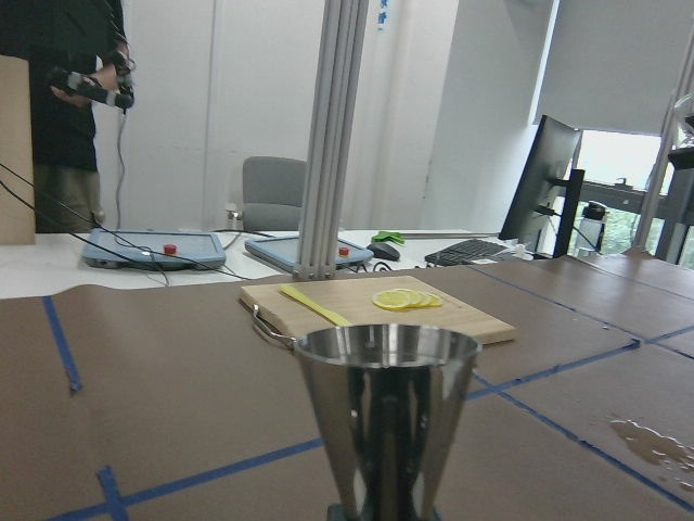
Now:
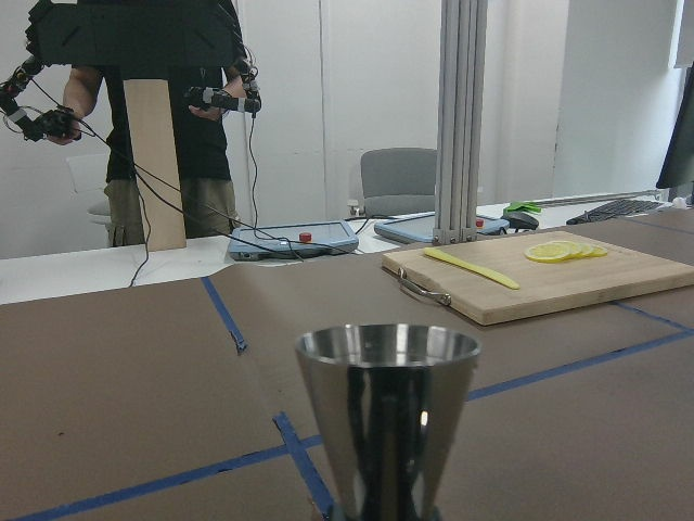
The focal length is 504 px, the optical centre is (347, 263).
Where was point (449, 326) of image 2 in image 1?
[292, 372]
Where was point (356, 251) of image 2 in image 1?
[222, 268]
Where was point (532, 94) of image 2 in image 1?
[412, 127]
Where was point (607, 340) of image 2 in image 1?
hidden
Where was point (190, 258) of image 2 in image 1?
[38, 259]
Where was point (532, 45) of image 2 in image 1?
[416, 81]
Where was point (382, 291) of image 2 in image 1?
[233, 328]
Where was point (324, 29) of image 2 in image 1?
[218, 27]
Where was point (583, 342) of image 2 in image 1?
hidden
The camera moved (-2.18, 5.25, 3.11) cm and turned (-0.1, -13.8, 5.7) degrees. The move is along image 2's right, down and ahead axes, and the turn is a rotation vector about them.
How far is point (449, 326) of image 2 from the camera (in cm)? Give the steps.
Match in image 1: (292, 372)
Lens distortion: small
Corrected for the turn = (292, 372) rotated by (0.1, 13.8, -5.7) degrees = (425, 371)
Parallax in y = 371 - 326 = 45 px
Pixels from centre = 371 - 263 = 108 px
Depth = (focal length * move down - pixels from centre * move ahead) / parallax = (504 * 5.25 - 108 * 3.11) / 45 = (2646 - 335.88) / 45 = 2310.12 / 45 = 51.3 cm
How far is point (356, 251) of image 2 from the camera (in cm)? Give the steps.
Match in image 1: (222, 268)
Lens distortion: small
Corrected for the turn = (222, 268) rotated by (0.1, 13.8, -5.7) degrees = (347, 273)
Parallax in y = 273 - 251 = 22 px
Pixels from centre = 273 - 263 = 10 px
Depth = (focal length * move down - pixels from centre * move ahead) / parallax = (504 * 5.25 - 10 * 3.11) / 22 = (2646 - 31.1) / 22 = 2614.9 / 22 = 118.9 cm
